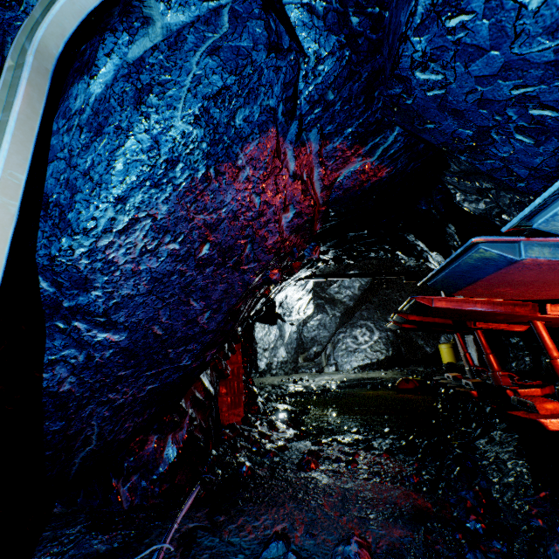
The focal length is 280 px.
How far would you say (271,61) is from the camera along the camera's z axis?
1.67 meters

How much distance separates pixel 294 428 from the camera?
6.30 m

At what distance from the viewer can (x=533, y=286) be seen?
9.82 ft

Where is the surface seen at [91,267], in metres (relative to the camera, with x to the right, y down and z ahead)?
(-1.17, -0.07, 1.73)

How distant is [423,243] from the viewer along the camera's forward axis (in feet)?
16.6

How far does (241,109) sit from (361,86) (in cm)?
91

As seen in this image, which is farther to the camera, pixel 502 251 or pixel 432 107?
pixel 502 251

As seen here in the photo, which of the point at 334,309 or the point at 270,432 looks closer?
the point at 270,432

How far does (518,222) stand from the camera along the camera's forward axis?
1.58 m

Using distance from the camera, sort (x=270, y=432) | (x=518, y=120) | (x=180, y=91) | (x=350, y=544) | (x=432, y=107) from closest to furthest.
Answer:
(x=518, y=120)
(x=432, y=107)
(x=180, y=91)
(x=350, y=544)
(x=270, y=432)

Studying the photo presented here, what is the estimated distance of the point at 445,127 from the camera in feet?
4.71

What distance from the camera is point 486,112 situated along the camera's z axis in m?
1.24

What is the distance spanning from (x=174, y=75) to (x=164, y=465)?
12.0 ft

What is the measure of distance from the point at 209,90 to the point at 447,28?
1151 mm

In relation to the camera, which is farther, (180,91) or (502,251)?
(502,251)

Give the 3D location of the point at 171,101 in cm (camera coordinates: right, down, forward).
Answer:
(-60, -100, 157)

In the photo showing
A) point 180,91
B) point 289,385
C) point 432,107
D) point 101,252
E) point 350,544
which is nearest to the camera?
point 432,107

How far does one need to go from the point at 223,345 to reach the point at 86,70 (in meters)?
2.45

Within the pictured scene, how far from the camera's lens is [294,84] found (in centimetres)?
183

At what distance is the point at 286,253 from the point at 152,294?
48.5 inches

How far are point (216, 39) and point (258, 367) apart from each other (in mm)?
13566

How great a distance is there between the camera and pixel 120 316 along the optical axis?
206 cm

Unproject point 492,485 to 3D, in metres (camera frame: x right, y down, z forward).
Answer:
(2.26, 2.19, 2.97)
